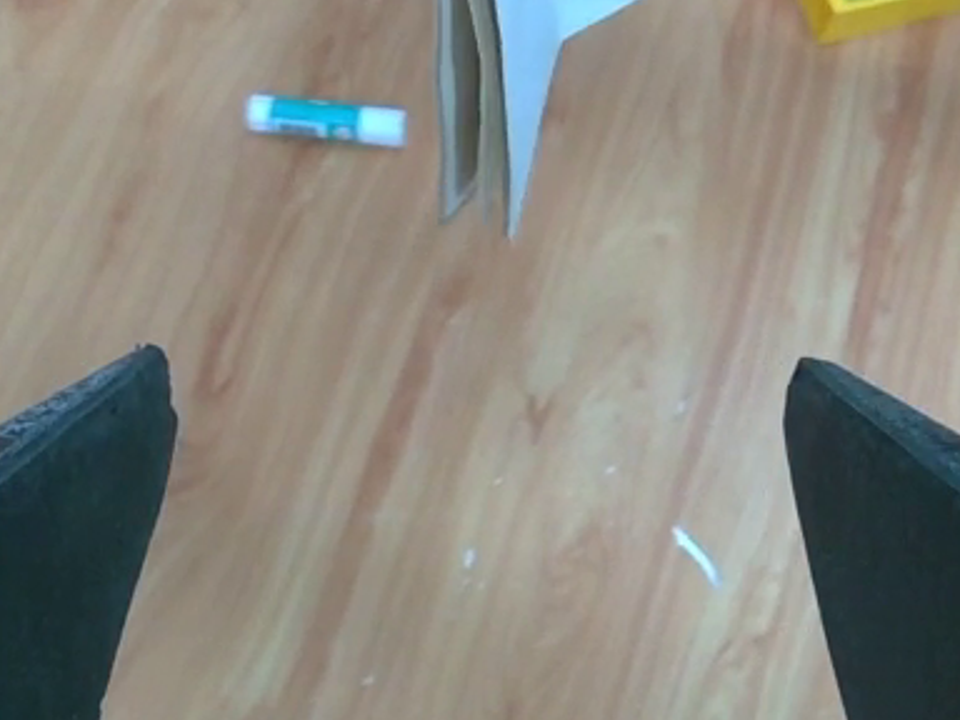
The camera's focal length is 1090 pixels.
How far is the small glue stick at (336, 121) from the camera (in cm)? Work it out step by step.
True size ≈ 8.3 cm
Edge pixels: (247, 112), (404, 128)
Size in the image = sqrt((404 - 247)^2 + (128 - 112)^2) = 158 px
Distance = focal length * true size / size in the image = 1090 * 8.3 / 158 = 57.3 cm
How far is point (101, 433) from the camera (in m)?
0.121
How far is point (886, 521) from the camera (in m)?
0.114
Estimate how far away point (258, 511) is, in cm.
51.5
